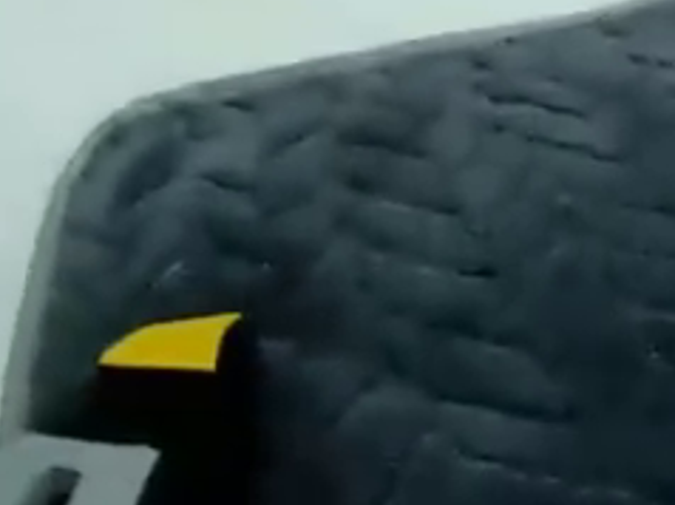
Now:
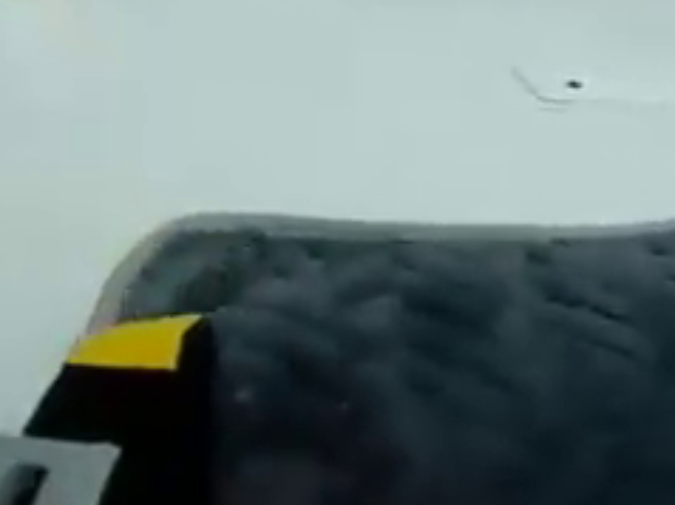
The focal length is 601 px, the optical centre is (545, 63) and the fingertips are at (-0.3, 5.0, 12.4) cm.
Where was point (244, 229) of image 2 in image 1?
[173, 104]
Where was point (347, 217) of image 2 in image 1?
[281, 68]
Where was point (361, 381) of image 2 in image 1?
[287, 235]
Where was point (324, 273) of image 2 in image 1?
[252, 126]
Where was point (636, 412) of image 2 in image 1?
[594, 210]
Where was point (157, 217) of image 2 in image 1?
[95, 120]
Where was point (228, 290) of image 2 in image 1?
[160, 172]
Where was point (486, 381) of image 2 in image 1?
[422, 206]
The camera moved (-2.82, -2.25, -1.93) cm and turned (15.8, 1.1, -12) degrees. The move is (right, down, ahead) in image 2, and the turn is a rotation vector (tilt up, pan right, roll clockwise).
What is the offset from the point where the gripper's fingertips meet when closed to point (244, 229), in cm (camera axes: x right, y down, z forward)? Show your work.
Same point in image 1: (173, 104)
Lens distortion: too large to triangulate
Depth by eye ≈ 18.3 cm
Right of the camera ≈ -10.4 cm
Down from the camera ≈ 5.7 cm
From the fingertips = (right, down, depth) − fingertips = (-10.4, 5.7, 18.3) − (-0.3, 5.0, 12.4) = (-10.1, 0.7, 5.9) cm
Is that point where the fingertips would close? no
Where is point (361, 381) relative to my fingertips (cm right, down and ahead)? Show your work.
Same point in image 1: (287, 235)
Lens distortion: large, but it mostly cancels out here
With the camera's turn undone = (287, 235) rotated by (-15.8, -1.1, 12) degrees = (190, 366)
Shift in x = 190 − 361 = -171 px
Pixels from centre = 190 − 545 = -355 px
Depth = (focal length × move right − pixels from centre × move ahead) ÷ shift = (601 × (-2.82) − (-355) × (-1.93)) ÷ (-171) = (-1694.82 − 685.15) ÷ (-171) = -2379.97 ÷ (-171) = 13.9 cm
Right of the camera ≈ -4.9 cm
Down from the camera ≈ 8.5 cm
From the fingertips = (right, down, depth) − fingertips = (-4.9, 8.5, 13.9) − (-0.3, 5.0, 12.4) = (-4.6, 3.5, 1.5) cm
Is that point where the fingertips would close? no
